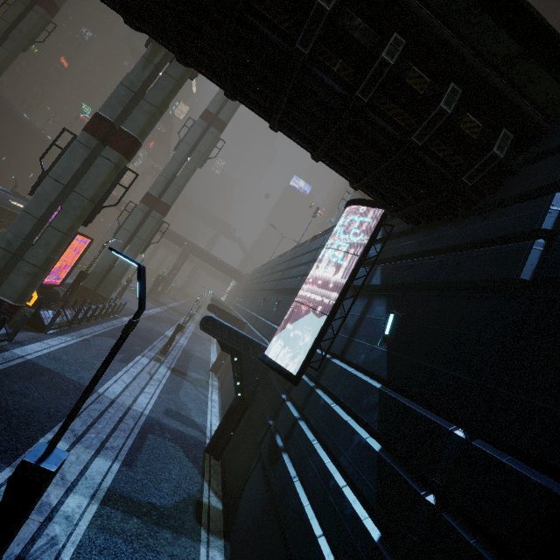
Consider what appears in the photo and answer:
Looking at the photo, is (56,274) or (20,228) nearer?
(20,228)

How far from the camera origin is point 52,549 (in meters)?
5.46

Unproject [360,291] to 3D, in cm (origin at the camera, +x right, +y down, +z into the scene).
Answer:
(247, 36, 863)

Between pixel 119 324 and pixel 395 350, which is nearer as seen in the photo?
pixel 395 350

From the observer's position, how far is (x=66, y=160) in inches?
489

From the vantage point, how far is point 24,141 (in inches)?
1662

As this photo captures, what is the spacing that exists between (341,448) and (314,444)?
3.61ft

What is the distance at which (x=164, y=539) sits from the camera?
22.7ft

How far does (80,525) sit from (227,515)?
433 centimetres

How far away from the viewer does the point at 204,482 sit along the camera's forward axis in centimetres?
976

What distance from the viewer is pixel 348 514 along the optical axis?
4.67 metres

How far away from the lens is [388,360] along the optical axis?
20.2 ft

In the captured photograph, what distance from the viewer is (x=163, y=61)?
13.9 metres

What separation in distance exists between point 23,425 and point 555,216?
1304 centimetres

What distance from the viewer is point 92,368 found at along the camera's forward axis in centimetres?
1297

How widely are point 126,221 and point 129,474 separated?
1971cm

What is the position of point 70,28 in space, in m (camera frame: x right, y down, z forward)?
(-37.98, -45.60, 50.75)

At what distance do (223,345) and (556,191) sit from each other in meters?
10.9

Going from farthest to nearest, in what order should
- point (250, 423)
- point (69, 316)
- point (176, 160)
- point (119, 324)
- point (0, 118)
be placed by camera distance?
point (0, 118) > point (176, 160) > point (119, 324) > point (69, 316) > point (250, 423)

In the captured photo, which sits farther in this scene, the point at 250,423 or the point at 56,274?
the point at 56,274

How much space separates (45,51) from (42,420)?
69.4 metres

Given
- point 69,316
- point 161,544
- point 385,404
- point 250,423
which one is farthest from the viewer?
point 69,316

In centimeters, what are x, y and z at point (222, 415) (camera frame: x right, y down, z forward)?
(-323, 762, 1579)
